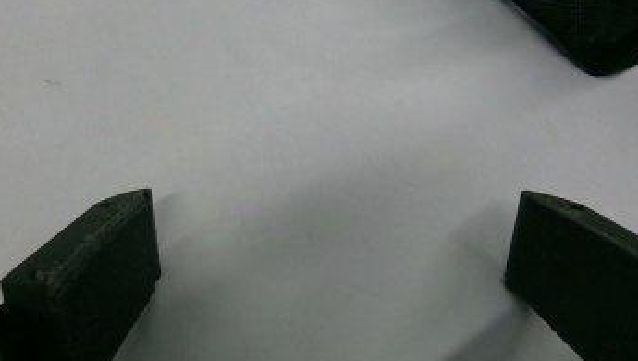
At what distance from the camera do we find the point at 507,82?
0.124 metres

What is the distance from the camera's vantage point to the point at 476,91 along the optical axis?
0.121 meters

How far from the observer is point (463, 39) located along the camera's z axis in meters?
0.133

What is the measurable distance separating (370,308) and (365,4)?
103mm

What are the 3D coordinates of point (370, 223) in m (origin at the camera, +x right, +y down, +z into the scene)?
(0.012, 0.010, 0.098)

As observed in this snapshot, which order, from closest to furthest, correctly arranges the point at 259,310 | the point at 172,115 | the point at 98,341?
1. the point at 98,341
2. the point at 259,310
3. the point at 172,115

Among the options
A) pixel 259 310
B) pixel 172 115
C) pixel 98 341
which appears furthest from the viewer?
pixel 172 115

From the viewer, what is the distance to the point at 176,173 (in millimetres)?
101

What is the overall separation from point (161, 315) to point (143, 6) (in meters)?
0.114

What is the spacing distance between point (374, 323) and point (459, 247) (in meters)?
0.027

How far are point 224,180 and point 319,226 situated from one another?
0.087 ft

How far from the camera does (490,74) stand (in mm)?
125

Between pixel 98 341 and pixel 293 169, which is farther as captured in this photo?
pixel 293 169

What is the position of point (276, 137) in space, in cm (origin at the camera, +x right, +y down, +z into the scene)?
(-1.2, -1.2, 10.9)

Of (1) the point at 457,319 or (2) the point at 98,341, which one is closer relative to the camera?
(2) the point at 98,341

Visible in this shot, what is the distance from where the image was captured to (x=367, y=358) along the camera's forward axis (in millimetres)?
86

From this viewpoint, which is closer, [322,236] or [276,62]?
[322,236]

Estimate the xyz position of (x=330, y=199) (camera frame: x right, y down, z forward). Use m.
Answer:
(0.003, 0.005, 0.100)

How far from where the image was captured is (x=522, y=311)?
9.2 cm

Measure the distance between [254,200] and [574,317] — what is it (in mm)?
71

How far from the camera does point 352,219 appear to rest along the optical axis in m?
0.099

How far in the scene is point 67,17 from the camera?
140mm

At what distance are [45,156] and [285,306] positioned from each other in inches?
2.96
